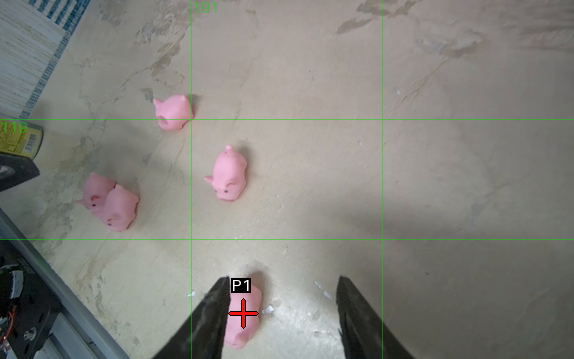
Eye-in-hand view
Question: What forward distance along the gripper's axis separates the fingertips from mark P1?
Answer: Roughly 3 centimetres.

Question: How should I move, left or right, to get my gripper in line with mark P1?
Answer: Left.

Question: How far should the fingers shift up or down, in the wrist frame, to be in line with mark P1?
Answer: Down by 7 centimetres.

